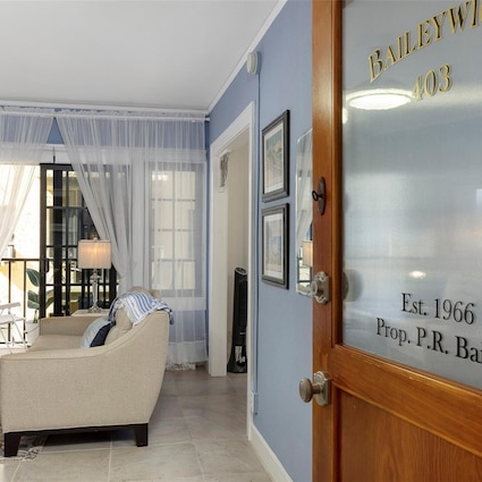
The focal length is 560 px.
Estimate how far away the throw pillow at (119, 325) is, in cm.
384.7
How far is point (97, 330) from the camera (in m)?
3.96
